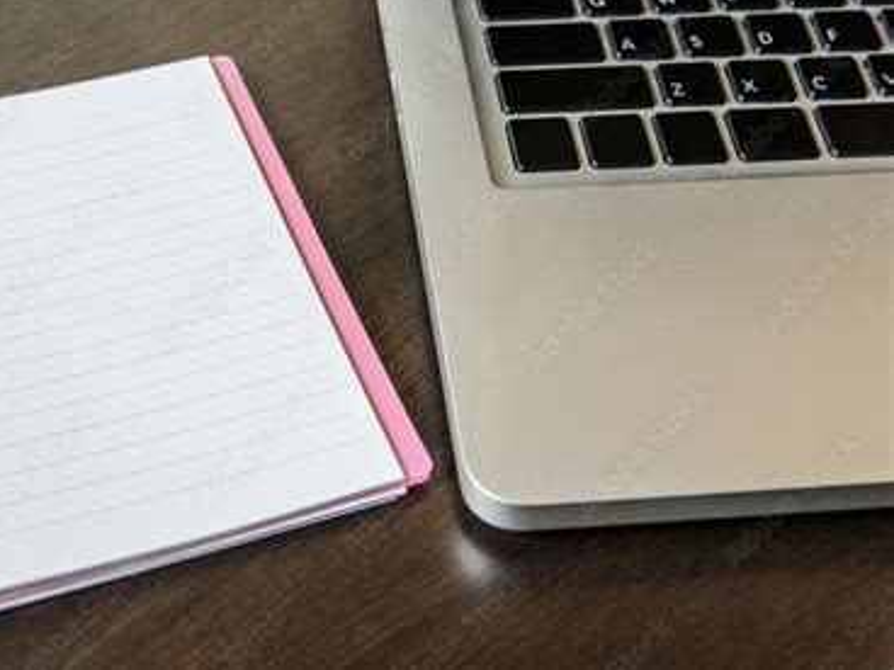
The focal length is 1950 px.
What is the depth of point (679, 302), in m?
0.489
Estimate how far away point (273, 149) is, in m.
0.541
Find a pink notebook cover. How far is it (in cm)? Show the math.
Pixel: (329, 280)
Opposite edges: (217, 57), (421, 479)
Size in the image = √((421 − 217)² + (479 − 57)²) = 469 px
Actual size ≈ 12.0 cm
Depth = focal length × actual size ÷ size in the image = 1950 × 12.0 ÷ 469 = 49.9 cm
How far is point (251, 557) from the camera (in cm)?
46.8
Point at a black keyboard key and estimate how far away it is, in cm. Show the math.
Pixel: (574, 88)
Opposite edges: (499, 91), (649, 88)
Size in the image = √((649 − 499)² + (91 − 88)²) = 150 px
Actual size ≈ 4.1 cm
Depth = focal length × actual size ÷ size in the image = 1950 × 4.1 ÷ 150 = 53.3 cm
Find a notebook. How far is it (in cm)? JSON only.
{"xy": [95, 336], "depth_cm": 49.4}
